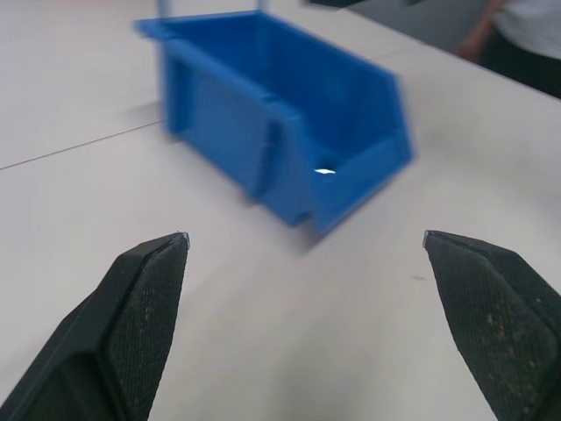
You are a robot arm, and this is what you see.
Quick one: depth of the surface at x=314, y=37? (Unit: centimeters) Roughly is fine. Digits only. 29
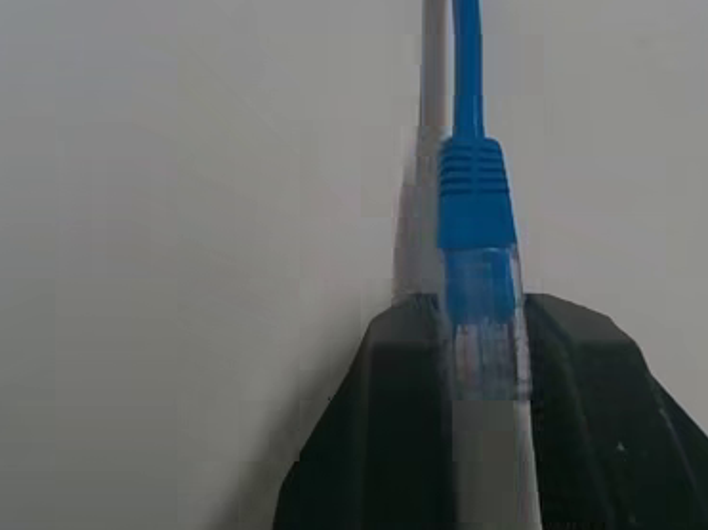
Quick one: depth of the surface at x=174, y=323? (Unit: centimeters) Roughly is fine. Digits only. 11
